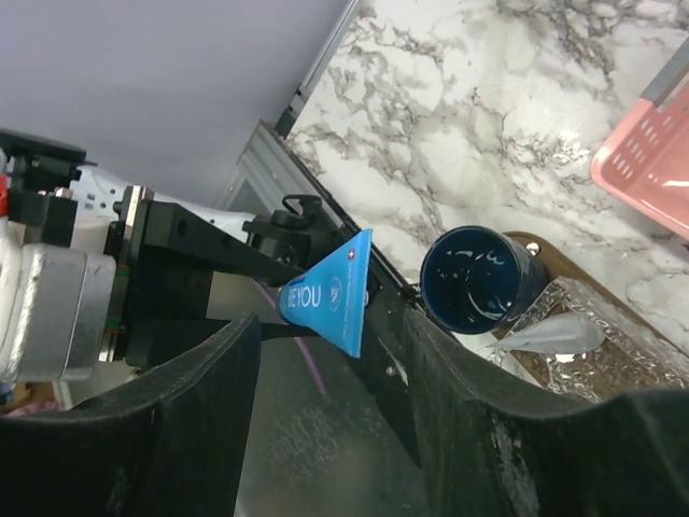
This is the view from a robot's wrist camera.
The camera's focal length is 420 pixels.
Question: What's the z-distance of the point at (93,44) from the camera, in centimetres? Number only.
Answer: 52.2

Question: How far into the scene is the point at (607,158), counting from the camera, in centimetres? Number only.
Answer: 30.9

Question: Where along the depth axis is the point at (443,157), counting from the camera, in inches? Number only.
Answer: 19.6

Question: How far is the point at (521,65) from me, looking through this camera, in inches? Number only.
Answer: 17.4

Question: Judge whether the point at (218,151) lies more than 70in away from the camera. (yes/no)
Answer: no

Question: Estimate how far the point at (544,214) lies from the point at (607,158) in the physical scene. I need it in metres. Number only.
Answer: 0.112

